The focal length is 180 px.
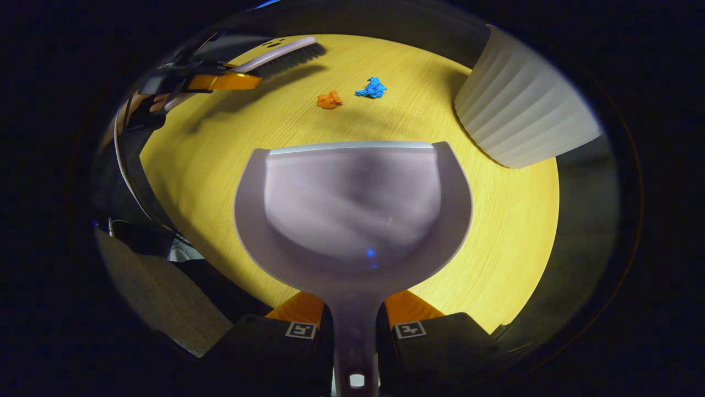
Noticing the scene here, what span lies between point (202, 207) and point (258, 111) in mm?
190

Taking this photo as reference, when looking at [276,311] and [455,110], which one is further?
[455,110]

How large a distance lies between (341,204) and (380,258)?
0.066 meters

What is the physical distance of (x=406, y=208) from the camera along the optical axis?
0.526ft

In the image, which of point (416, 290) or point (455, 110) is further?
point (455, 110)

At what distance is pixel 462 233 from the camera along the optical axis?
0.378 ft

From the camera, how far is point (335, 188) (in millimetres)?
165

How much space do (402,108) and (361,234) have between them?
0.214 meters

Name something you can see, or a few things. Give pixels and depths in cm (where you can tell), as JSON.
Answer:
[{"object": "orange scrap", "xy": [329, 100], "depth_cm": 21.2}, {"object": "blue scrap", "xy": [372, 88], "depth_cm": 21.3}, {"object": "dustpan", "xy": [352, 204], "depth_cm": 16.3}, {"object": "bin", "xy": [523, 118]}, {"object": "desktop", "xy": [495, 231], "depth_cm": 18.5}]

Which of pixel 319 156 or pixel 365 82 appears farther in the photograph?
pixel 365 82

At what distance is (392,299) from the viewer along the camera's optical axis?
0.100 metres

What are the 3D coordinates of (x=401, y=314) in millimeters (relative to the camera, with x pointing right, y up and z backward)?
(28, -74, -81)

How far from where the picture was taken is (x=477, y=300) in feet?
0.547

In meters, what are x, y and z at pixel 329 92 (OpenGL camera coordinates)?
(-0.035, 0.183, -0.209)

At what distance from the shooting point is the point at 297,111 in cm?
21.8

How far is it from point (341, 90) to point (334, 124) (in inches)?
3.41

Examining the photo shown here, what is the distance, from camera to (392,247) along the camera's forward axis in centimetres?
15.3

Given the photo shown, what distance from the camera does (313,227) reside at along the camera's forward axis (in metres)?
0.159
